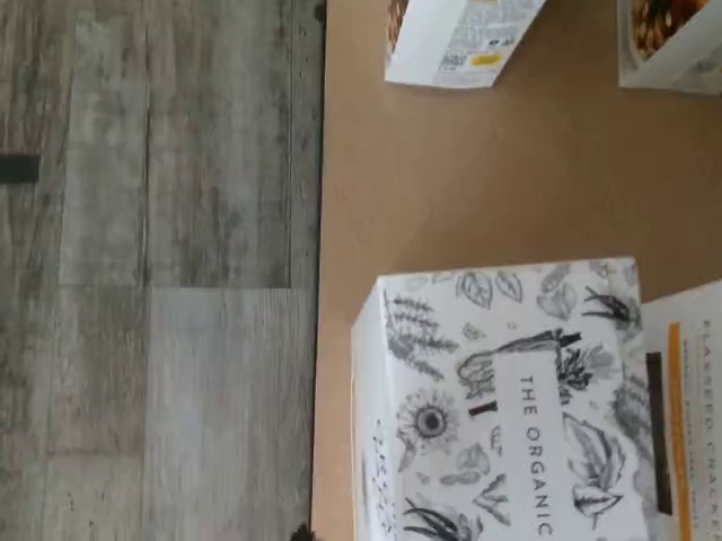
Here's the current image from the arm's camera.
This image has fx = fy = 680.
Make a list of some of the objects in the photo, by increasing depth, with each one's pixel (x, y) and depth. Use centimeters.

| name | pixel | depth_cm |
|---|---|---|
| white floral cardboard box | [512, 402] | 15.6 |
| white food box | [684, 330] | 28.2 |
| white food box | [454, 44] | 31.6 |
| white food box | [665, 44] | 32.5 |

